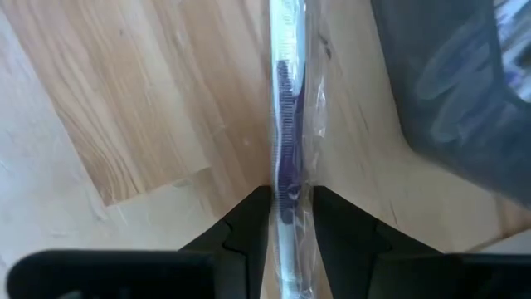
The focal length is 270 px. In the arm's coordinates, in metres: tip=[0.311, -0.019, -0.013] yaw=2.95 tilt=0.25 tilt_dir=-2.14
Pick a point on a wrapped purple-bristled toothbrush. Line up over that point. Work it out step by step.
Wrapped purple-bristled toothbrush: at (285, 142)
Spot straight below the gripper: (291, 196)
Gap right in the picture ≈ -0.003 m
Gap up in the picture ≈ 0.022 m
Picture right, in the arm's axes = (cos(yaw), sin(yaw)) = (cos(2.95), sin(2.95)) = (-0.982, 0.190)
Picture up, in the arm's axes = (-sin(yaw), cos(yaw)) = (-0.190, -0.982)
Move = gap right × picture right + gap up × picture up = -0.003 × (-0.982, 0.190) + 0.022 × (-0.190, -0.982) = (-0.001, -0.022) m
New position = tip + move = (0.311, -0.019) + (-0.001, -0.022) = (0.310, -0.041) m
Distance to move = √((-0.001)² + (-0.022)²) = 0.022 m
Lined up to begin with (within 0.02 m)? 0.022 ≥ 0.02, so no
